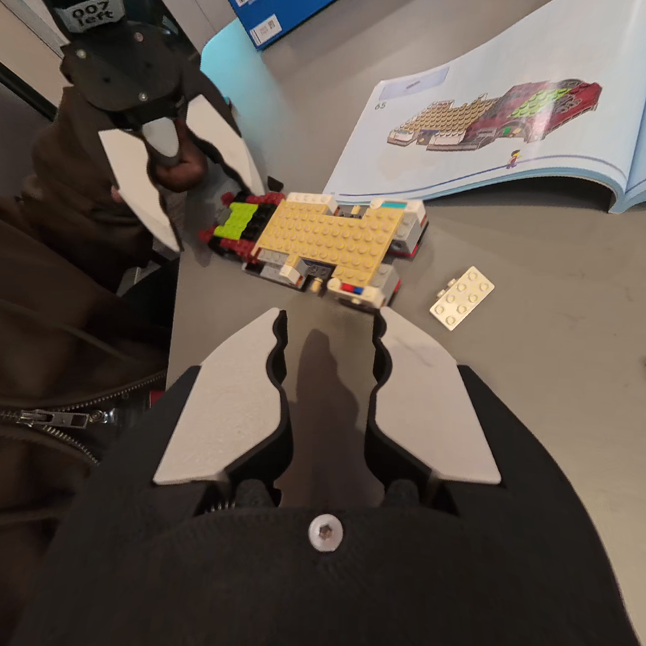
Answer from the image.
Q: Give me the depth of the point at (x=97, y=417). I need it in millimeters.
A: About 231 mm.
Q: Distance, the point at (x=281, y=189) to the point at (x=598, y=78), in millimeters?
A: Looks like 211 mm.
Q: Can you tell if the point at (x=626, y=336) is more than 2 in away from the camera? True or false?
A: true
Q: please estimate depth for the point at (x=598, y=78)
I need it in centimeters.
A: Depth: 13.6 cm.
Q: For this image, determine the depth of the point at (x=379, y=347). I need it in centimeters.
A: I'd estimate 10.1 cm.
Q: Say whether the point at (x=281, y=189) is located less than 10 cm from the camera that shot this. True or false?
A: false
